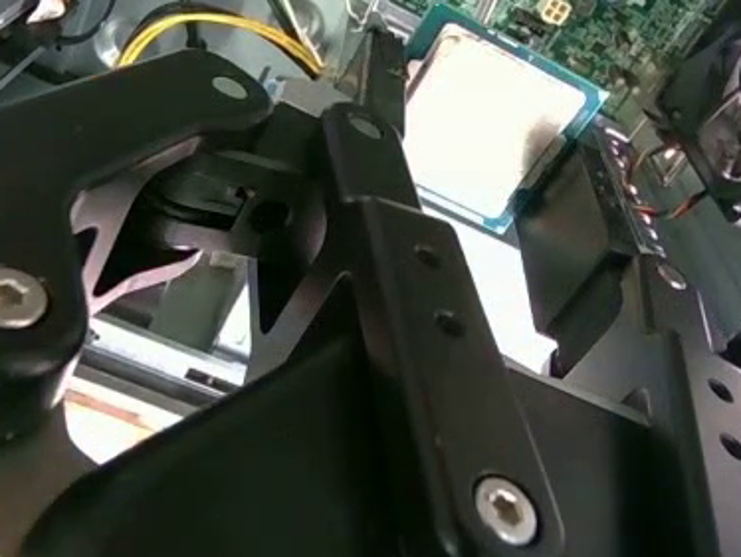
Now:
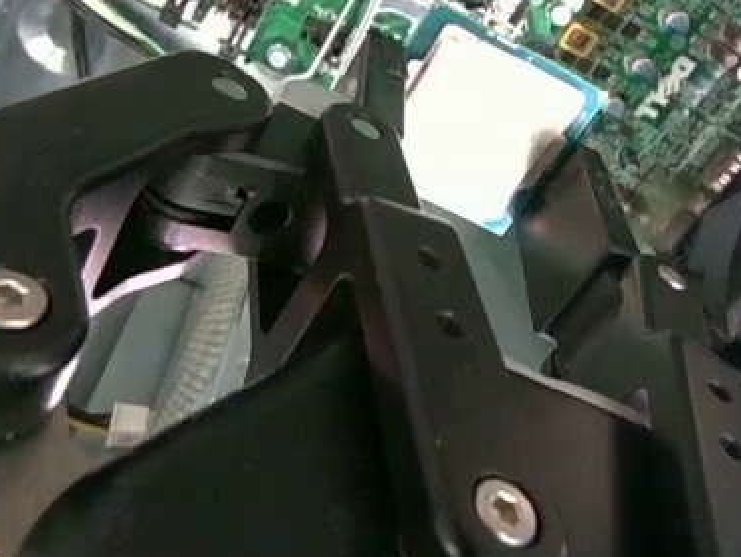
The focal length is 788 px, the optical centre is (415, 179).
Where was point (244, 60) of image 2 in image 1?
out of view
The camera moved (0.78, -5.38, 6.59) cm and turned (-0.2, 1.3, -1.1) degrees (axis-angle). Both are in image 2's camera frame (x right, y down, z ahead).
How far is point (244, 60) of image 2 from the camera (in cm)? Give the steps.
In image 1: out of view, so can't triangulate
Estimated depth ≈ 27.8 cm
